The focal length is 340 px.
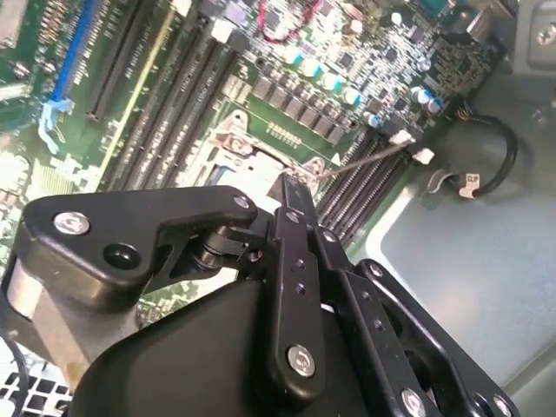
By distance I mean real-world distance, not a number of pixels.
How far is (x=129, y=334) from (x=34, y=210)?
3.0cm

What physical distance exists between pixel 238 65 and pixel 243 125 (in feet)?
0.10

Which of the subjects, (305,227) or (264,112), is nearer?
(305,227)

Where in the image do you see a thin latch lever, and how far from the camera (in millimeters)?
(365,159), 220 millimeters

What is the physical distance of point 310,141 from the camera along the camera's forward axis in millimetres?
208

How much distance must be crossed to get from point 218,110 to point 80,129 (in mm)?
76

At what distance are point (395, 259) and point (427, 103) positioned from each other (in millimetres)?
97

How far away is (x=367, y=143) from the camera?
0.21 m

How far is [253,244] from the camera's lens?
111mm

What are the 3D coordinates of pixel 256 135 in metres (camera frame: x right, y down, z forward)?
(-0.012, -0.042, 0.202)

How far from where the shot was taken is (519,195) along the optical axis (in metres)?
0.17

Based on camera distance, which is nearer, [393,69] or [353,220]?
[393,69]

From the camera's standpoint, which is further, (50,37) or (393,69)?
(393,69)

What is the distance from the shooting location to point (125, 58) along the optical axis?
17.2 cm

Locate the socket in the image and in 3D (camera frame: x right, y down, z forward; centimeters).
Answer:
(247,155), at (-1.8, -3.0, 20.1)

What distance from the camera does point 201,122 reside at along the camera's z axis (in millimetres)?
193

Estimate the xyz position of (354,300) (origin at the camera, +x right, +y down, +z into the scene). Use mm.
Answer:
(20, 24, 88)

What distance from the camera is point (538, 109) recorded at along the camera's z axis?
0.17m

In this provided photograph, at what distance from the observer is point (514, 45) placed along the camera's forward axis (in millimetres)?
154
